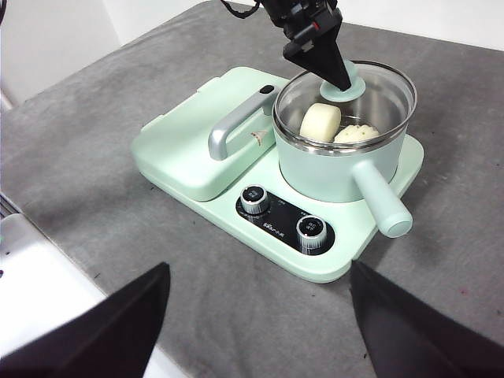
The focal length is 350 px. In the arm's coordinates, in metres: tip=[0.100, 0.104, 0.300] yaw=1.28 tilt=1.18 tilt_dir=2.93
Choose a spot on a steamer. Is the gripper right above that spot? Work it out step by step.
Steamer: at (330, 169)
Going straight down, the gripper lands: below the picture
Offset right in the picture ≈ 0.050 m
Offset up in the picture ≈ 0.223 m
Picture right, in the arm's axes = (cos(yaw), sin(yaw)) = (cos(1.28), sin(1.28)) = (0.287, 0.958)
Picture up, in the arm's axes = (-sin(yaw), cos(yaw)) = (-0.958, 0.287)
Move = offset right · picture right + offset up · picture up = 0.050 · (0.287, 0.958) + 0.223 · (-0.958, 0.287) = (-0.199, 0.112) m
New position = tip + move = (0.100, 0.104) + (-0.199, 0.112) = (-0.099, 0.216) m
Length of the move = √((-0.199)² + 0.112²) = 0.228 m
Lined up (within 0.02 m)? 0.228 ≥ 0.02, so no
